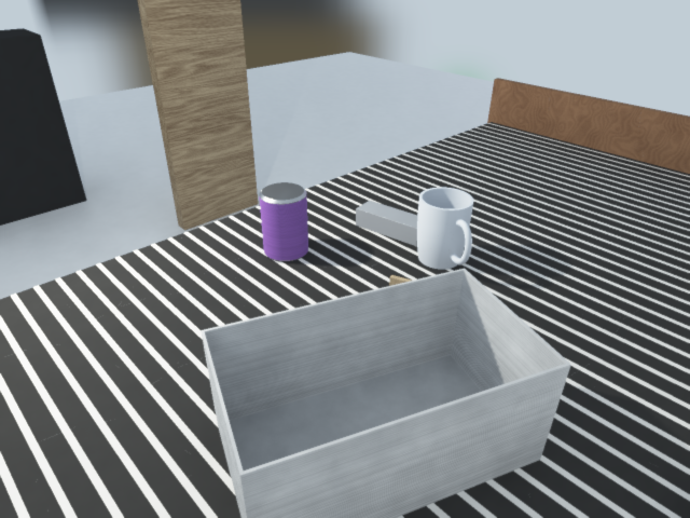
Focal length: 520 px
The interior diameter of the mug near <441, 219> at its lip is 7.4 cm.
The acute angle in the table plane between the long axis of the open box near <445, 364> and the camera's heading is 67 degrees.
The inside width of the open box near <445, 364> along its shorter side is 16.1 cm.
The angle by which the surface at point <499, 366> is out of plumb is 0 degrees.
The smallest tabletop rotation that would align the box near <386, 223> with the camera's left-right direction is 36 degrees.
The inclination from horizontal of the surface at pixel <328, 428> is 0 degrees.
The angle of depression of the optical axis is 32 degrees.
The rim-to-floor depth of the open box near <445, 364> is 12.8 cm.
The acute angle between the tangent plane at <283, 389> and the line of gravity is 0 degrees.
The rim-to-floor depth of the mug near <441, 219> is 10.3 cm.
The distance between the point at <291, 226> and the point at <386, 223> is 18.4 cm.
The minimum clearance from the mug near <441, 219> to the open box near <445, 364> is 16.5 cm.
